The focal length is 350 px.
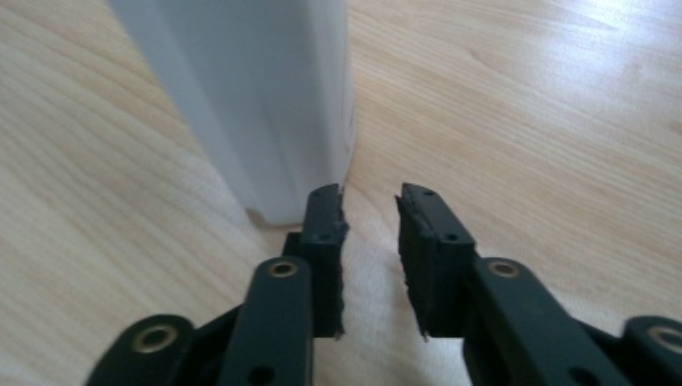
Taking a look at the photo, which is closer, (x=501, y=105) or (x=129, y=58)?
(x=501, y=105)

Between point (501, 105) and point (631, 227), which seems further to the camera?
point (501, 105)

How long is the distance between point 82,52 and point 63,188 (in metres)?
0.10

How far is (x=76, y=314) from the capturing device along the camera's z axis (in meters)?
0.13

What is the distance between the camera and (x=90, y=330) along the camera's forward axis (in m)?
0.13

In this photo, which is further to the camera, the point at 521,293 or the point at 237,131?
the point at 237,131

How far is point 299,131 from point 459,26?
0.14m

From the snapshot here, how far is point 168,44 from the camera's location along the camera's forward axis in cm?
7.2

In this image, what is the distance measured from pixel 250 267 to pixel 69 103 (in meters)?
0.14

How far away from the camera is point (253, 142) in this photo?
0.10m

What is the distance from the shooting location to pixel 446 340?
115 mm

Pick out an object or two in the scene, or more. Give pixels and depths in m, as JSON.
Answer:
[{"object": "bottle", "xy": [250, 97], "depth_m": 0.085}]

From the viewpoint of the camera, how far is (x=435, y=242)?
0.245 feet

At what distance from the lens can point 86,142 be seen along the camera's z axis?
172mm

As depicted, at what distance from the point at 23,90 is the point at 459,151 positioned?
237 mm

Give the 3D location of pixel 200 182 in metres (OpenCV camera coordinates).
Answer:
(-0.062, -0.004, 0.154)

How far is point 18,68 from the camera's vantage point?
205 mm

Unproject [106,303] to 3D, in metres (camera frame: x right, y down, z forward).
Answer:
(-0.088, 0.042, 0.131)
